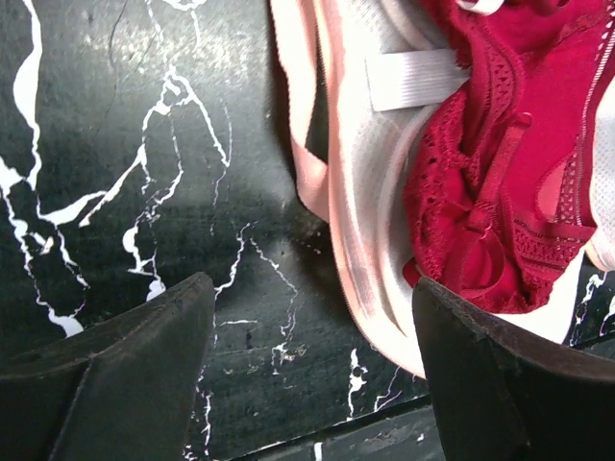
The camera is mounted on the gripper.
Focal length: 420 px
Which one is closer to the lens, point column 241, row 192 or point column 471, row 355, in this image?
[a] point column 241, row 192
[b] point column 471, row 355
[b] point column 471, row 355
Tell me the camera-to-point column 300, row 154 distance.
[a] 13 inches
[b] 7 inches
[b] 7 inches
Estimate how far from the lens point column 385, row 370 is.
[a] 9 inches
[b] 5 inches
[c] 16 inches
[a] 9 inches
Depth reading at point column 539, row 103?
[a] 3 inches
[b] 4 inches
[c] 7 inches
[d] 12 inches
[c] 7 inches
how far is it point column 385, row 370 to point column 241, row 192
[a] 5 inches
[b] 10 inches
[a] 5 inches
